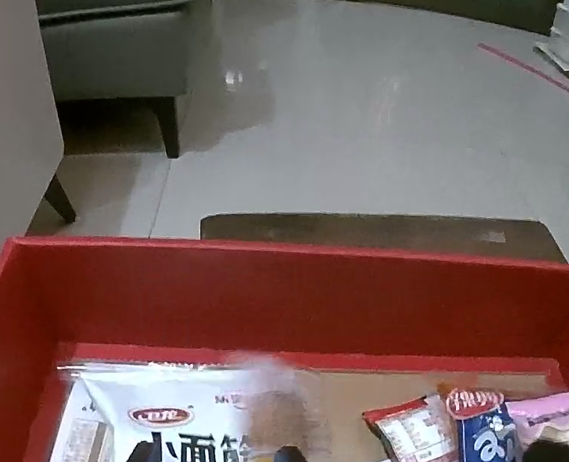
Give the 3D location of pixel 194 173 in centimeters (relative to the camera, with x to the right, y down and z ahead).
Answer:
(-13.7, -9.0, 85.2)

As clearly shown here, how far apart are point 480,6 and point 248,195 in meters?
1.270

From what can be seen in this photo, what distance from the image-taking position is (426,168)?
91.6 centimetres

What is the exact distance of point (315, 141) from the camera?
0.949 metres

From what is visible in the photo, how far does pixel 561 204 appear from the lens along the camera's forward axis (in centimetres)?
88.3

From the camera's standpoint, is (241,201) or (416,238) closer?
(416,238)

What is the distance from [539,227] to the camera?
1.371ft

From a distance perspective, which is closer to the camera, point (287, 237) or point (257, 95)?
point (287, 237)

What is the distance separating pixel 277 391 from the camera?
22.7cm

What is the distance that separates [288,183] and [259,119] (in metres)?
0.198

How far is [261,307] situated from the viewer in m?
0.240

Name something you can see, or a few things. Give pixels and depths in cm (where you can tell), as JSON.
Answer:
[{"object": "white spicy-strip packet", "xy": [183, 453], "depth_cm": 17.5}, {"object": "clear bread-stick packet", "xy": [277, 401]}, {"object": "grey sofa", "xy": [123, 4], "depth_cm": 66.4}, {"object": "small red packet", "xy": [415, 438], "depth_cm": 21.9}, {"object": "red box", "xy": [288, 259], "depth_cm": 22.5}]

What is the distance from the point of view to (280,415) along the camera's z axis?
0.219 m

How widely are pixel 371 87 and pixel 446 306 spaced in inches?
37.69

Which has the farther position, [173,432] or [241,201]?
[241,201]

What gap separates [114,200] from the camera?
0.790 m

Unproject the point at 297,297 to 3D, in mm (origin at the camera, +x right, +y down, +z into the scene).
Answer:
(6, 28, 237)

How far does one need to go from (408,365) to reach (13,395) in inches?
7.11
